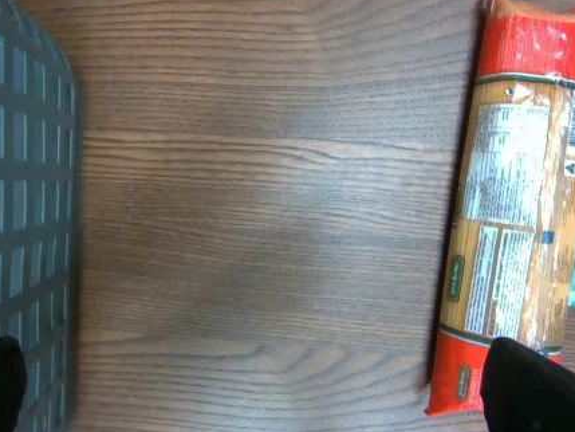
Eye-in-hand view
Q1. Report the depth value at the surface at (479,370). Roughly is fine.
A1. 9 cm.

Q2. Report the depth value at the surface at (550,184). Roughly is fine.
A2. 31 cm.

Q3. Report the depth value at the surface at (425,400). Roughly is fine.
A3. 36 cm.

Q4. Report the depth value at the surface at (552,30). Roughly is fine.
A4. 31 cm.

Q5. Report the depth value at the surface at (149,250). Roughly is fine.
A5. 35 cm.

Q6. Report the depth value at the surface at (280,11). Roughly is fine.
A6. 34 cm.

